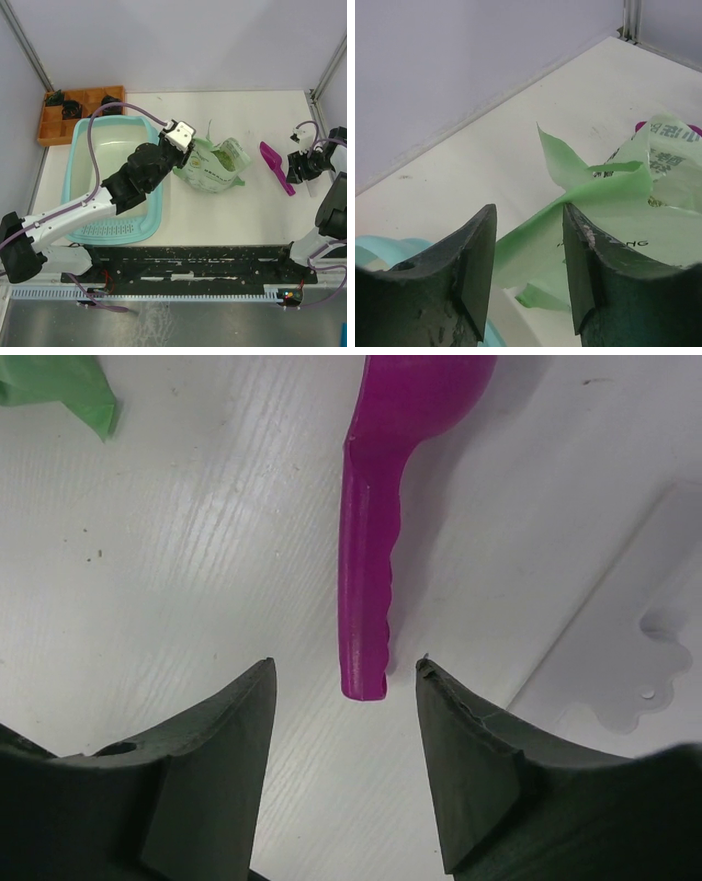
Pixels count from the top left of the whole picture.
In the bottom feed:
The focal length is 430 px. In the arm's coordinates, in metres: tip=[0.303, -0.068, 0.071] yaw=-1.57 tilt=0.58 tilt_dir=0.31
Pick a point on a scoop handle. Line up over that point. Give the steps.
Scoop handle: at (364, 607)
Spot straight below the gripper: (362, 631)
Error right in the picture ≈ 0.001 m
Error up in the picture ≈ 0.011 m
Picture right, in the arm's axes = (cos(yaw), sin(yaw)) = (cos(-1.57), sin(-1.57)) = (0.001, -1.000)
Picture up, in the arm's axes = (-sin(yaw), cos(yaw)) = (1.000, 0.001)
Move = error right × picture right + error up × picture up = 0.001 × (0.001, -1.000) + 0.011 × (1.000, 0.001) = (0.011, -0.001) m
New position = tip + move = (0.303, -0.068) + (0.011, -0.001) = (0.314, -0.069) m
Length of the move = √(0.011² + (-0.001)²) = 0.011 m
Lined up to begin with (within 0.02 m)? 0.011 < 0.02, so yes
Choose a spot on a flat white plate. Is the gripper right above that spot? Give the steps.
Flat white plate: at (614, 673)
Spot straight below the gripper: (362, 631)
Error right in the picture ≈ 0.107 m
Error up in the picture ≈ -0.016 m
Picture right, in the arm's axes = (cos(yaw), sin(yaw)) = (cos(-1.57), sin(-1.57)) = (0.001, -1.000)
Picture up, in the arm's axes = (-sin(yaw), cos(yaw)) = (1.000, 0.001)
Move = error right × picture right + error up × picture up = 0.107 × (0.001, -1.000) + (-0.016) × (1.000, 0.001) = (-0.016, -0.107) m
New position = tip + move = (0.303, -0.068) + (-0.016, -0.107) = (0.287, -0.175) m
Length of the move = √((-0.016)² + (-0.107)²) = 0.108 m
Lined up (within 0.02 m)? 0.108 ≥ 0.02, so no
